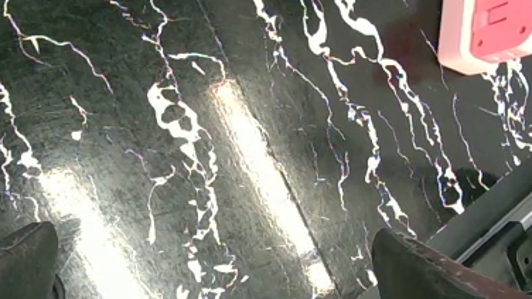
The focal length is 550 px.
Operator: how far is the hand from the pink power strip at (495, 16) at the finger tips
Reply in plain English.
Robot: Distance from the claw tips to the pink power strip at (495, 16) is estimated at 36.3cm.
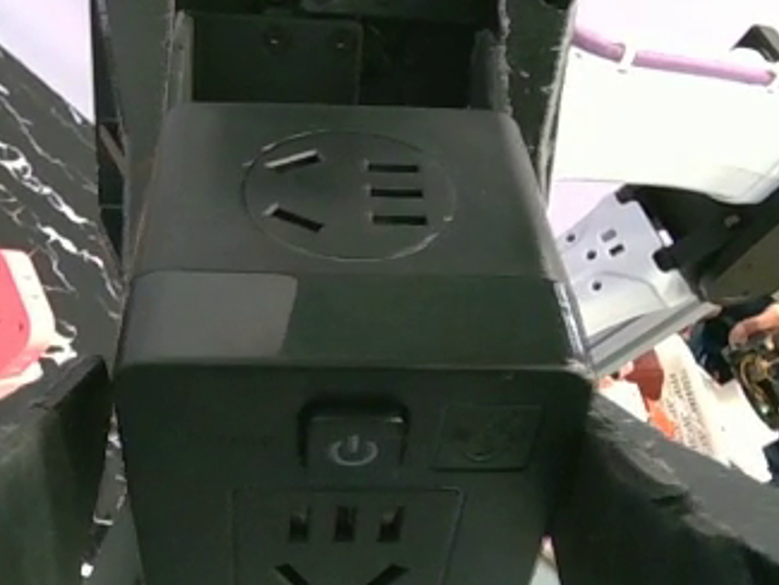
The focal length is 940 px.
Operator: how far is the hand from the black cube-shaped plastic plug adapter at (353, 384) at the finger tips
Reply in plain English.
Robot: Distance from the claw tips to the black cube-shaped plastic plug adapter at (353, 384) is estimated at 4.0cm.
